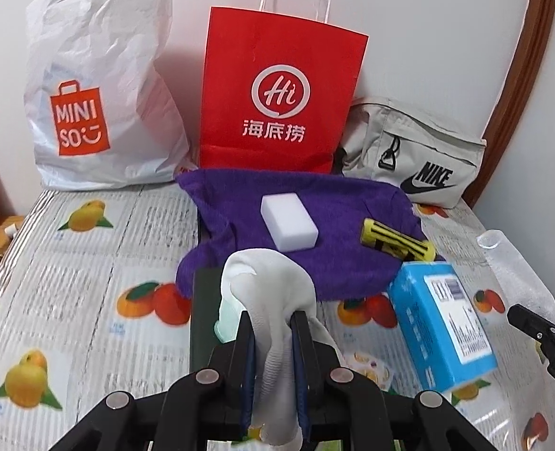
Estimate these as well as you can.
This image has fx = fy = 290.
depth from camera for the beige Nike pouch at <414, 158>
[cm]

48.3

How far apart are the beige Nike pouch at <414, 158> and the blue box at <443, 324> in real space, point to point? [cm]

32.6

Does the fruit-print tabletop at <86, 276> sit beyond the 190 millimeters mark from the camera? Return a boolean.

true

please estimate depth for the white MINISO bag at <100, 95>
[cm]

27.6

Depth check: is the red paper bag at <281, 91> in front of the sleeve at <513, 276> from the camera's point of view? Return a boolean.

false

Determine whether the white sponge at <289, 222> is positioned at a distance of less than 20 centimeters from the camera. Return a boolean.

false

